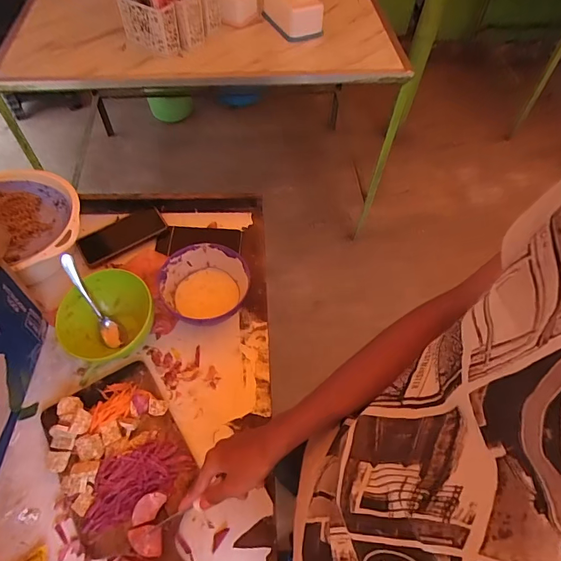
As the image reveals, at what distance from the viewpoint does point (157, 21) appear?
1183 mm

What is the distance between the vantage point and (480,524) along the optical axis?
0.736 feet

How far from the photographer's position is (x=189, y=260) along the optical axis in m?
0.746

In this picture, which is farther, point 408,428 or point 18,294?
point 18,294

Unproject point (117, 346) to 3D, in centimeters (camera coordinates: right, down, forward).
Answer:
(-26.8, 10.9, 69.4)

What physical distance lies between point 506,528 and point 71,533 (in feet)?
1.838

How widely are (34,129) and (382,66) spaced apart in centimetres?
180.4

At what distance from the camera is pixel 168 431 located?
61.8 centimetres

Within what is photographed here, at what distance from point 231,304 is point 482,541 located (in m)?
0.577

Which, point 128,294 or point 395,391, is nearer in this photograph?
point 395,391

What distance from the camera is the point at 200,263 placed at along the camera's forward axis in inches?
29.75

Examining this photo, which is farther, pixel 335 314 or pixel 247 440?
pixel 335 314

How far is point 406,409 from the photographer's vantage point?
0.352 m

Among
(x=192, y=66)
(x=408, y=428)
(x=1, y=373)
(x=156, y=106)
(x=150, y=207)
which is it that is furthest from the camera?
(x=156, y=106)

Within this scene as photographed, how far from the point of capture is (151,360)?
696 mm

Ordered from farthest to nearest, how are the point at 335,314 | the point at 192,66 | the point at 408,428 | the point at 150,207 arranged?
the point at 335,314
the point at 192,66
the point at 150,207
the point at 408,428

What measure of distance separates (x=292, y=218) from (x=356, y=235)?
0.300 metres

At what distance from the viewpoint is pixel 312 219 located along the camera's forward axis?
1901 millimetres

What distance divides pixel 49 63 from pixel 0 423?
49.03 inches

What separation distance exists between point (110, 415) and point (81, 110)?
1.983 metres

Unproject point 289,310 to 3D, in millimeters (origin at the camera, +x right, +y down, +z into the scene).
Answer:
(32, 111, 1561)

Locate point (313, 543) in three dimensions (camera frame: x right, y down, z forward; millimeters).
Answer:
(30, 244, 389)

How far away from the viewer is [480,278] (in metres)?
0.362
